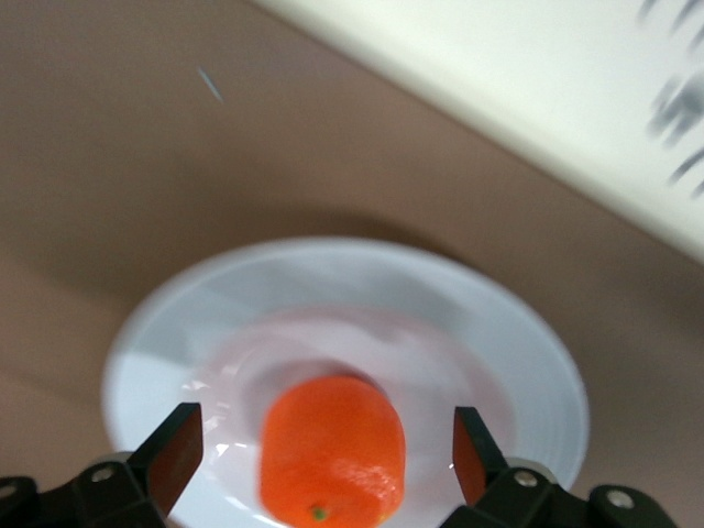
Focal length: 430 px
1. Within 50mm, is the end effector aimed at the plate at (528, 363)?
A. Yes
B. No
B
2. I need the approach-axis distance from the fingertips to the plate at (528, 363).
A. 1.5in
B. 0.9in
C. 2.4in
B
